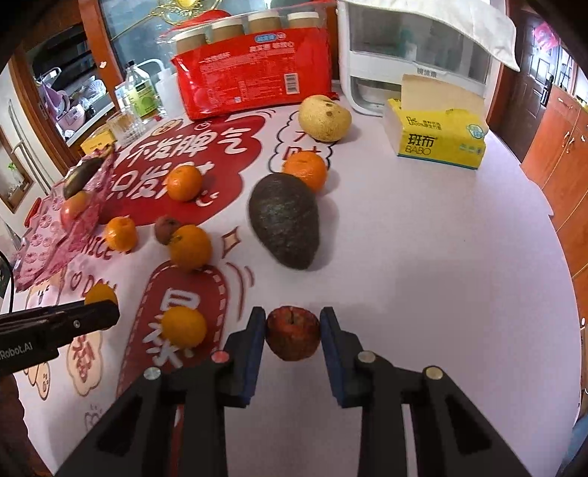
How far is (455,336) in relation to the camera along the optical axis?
0.135 m

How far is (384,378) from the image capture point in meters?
0.062

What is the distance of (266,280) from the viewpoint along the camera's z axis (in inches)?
7.10

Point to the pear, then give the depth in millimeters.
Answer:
[324, 117], 245 millimeters

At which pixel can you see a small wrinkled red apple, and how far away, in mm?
[293,338], 107 mm

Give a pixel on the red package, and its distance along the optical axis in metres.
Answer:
(254, 80), 0.331 metres

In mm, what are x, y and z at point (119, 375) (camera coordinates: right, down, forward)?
(-159, 120, 134)

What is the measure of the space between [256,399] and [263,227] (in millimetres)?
124

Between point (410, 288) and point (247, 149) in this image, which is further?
point (247, 149)

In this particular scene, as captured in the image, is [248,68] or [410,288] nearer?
[410,288]

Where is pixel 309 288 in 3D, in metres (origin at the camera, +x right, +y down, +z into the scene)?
(0.012, 0.038, 0.173)

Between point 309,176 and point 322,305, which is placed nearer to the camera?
point 322,305

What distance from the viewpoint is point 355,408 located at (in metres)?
0.117

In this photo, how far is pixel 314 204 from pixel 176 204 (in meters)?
0.176

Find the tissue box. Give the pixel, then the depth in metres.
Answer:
[440,140], 0.224 metres

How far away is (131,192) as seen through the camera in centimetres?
28.1

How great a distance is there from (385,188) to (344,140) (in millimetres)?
104

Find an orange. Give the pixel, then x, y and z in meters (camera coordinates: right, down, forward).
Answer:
(305,171), at (0.011, -0.062, 0.204)

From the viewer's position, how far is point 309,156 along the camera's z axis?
209 mm

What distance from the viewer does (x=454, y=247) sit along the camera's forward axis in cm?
18.0

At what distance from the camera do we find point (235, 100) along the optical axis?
357 mm

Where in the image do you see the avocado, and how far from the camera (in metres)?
(285, 221), 0.158 metres

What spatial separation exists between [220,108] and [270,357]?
41.5 cm
